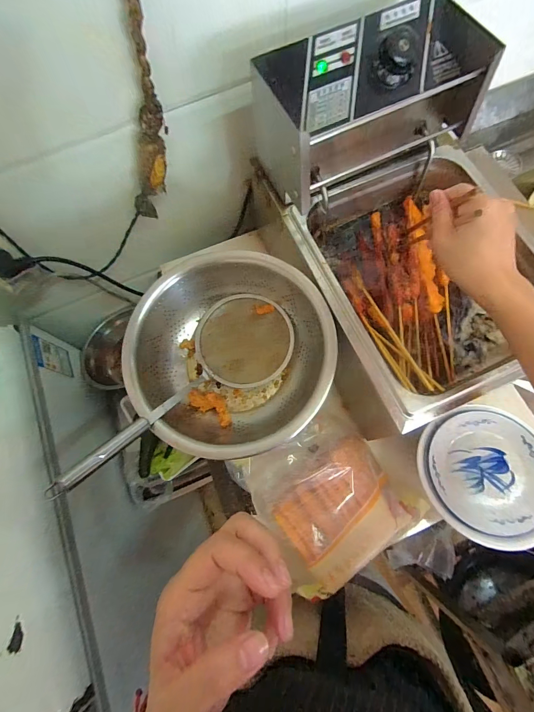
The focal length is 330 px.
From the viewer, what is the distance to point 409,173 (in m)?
0.485

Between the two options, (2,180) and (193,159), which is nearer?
(2,180)

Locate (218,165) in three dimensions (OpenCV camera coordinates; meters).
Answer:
(-0.080, -0.314, 0.542)

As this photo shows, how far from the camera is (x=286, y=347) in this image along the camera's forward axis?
0.478m

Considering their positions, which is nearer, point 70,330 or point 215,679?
point 215,679

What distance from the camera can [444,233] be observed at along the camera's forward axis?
1.100 ft

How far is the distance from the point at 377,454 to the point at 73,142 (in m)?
0.651

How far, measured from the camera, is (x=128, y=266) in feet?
2.143

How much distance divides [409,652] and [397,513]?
5.49 inches

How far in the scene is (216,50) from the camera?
1.325 feet

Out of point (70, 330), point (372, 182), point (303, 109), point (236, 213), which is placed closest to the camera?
point (303, 109)

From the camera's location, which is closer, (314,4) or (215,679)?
(215,679)

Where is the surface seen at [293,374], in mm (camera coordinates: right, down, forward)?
(38, 27, 474)

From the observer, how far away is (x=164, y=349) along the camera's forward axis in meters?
0.475

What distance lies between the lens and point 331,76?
0.377m

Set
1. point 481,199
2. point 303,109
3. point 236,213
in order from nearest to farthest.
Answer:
point 481,199
point 303,109
point 236,213

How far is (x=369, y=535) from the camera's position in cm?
41.7

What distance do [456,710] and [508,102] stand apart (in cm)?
94.3

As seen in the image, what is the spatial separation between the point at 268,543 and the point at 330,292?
30.4 centimetres

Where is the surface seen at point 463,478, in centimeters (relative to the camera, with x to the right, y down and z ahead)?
(25.2, 15.6, 42.2)

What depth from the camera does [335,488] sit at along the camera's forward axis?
1.411 feet

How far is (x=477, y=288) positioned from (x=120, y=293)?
63.7 cm

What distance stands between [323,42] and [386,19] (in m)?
0.081
